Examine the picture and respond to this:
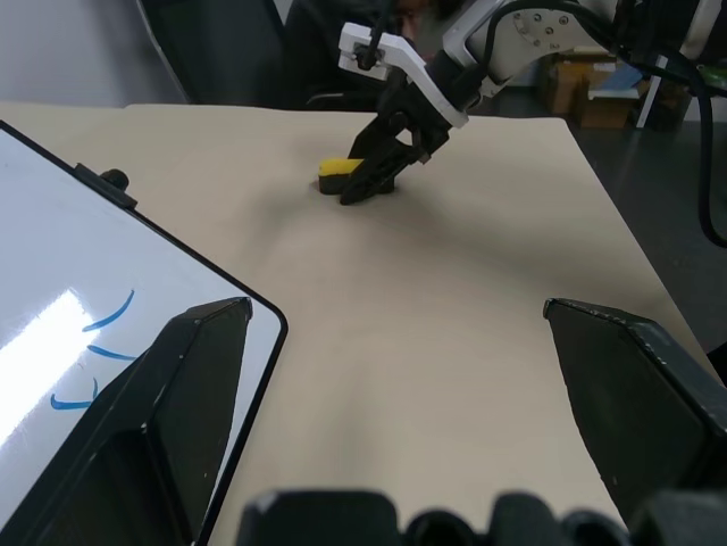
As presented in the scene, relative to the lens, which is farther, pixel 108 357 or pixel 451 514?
pixel 108 357

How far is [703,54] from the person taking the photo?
0.923ft

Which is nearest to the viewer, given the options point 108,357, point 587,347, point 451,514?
point 451,514

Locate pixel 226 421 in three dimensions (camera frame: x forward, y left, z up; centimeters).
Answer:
(8.6, 2.6, -2.8)

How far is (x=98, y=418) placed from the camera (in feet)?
0.194

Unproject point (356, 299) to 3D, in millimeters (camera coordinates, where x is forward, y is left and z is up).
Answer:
(343, 5, -19)

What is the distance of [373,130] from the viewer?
429 mm

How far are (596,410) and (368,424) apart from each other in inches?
7.40

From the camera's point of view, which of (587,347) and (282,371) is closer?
(587,347)

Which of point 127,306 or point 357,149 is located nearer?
point 127,306

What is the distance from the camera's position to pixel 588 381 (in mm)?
84

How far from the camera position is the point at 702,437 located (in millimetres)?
59

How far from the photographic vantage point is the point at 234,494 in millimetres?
227

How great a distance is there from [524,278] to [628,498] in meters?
0.297

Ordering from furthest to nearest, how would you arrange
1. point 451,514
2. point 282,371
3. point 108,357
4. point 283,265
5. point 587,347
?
point 283,265 > point 282,371 > point 108,357 > point 587,347 > point 451,514

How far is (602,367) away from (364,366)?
0.219 metres

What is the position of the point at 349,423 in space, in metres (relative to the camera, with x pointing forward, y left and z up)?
(0.256, 0.008, -0.085)

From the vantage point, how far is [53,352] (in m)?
0.204

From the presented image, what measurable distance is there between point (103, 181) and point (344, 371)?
18.7 cm

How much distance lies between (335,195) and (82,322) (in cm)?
29.3

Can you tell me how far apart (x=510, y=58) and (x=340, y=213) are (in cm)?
19.9

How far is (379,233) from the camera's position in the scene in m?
0.411

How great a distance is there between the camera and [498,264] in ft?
1.209
